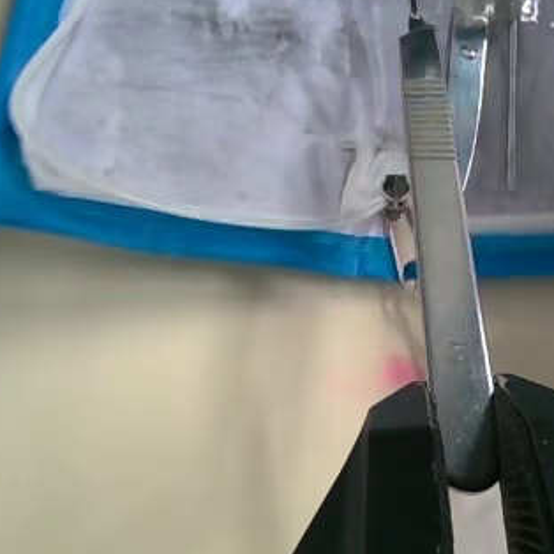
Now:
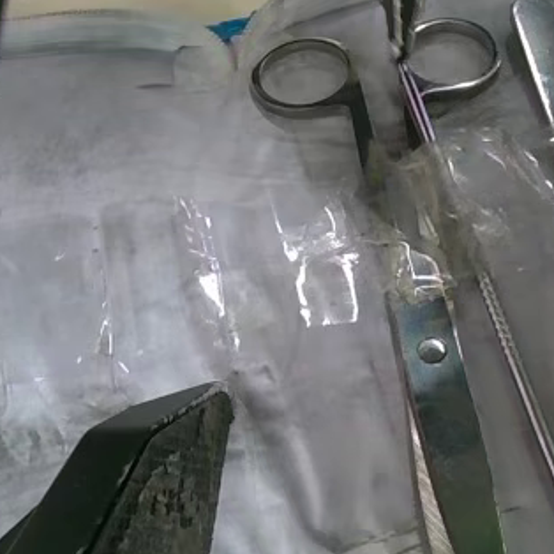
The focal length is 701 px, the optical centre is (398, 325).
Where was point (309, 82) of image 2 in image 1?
out of view
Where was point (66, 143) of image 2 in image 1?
out of view
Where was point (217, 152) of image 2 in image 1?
out of view
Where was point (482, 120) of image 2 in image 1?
out of view
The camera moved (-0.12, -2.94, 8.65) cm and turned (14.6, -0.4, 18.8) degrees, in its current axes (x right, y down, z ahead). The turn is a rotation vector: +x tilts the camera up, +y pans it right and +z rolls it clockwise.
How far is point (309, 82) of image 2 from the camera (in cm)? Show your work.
Same point in image 1: out of view, so can't triangulate
Depth ≈ 14.8 cm
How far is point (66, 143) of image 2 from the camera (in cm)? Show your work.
Same point in image 1: out of view, so can't triangulate
Depth ≈ 14.2 cm
